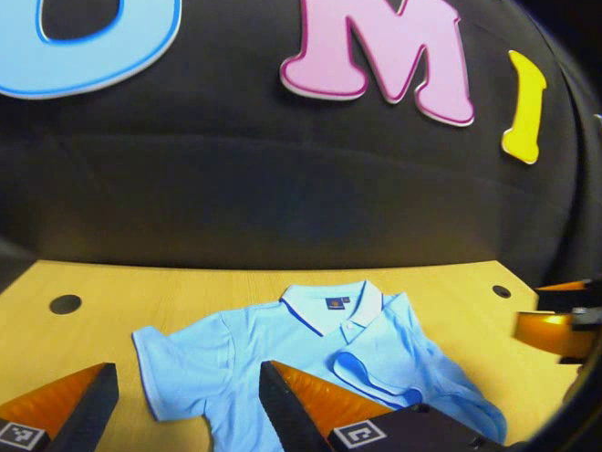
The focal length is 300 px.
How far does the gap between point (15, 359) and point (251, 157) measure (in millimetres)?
411

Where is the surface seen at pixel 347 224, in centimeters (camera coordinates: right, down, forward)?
(7.6, -0.3, 46.5)

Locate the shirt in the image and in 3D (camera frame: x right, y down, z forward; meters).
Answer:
(245, 362), at (-0.053, 0.184, 0.308)

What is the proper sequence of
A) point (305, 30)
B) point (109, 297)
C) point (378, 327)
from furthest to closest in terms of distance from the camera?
point (378, 327) > point (109, 297) > point (305, 30)

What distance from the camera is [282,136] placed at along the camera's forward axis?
1.141 ft

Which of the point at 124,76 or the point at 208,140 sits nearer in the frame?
the point at 124,76

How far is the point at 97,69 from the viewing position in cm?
21.4

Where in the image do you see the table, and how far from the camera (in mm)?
(116, 311), 305 mm

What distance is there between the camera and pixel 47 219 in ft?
0.958

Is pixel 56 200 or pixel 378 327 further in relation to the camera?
pixel 378 327

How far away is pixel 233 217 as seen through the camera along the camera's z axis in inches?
15.60

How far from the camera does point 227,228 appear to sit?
0.407 metres

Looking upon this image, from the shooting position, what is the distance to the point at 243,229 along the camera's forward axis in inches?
16.42

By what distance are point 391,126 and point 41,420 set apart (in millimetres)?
471

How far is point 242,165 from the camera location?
0.353 metres

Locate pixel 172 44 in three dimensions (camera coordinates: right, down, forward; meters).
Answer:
(-0.116, -0.233, 0.239)

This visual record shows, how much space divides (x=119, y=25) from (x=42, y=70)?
4.29 inches

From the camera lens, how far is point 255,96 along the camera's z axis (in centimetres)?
30.8
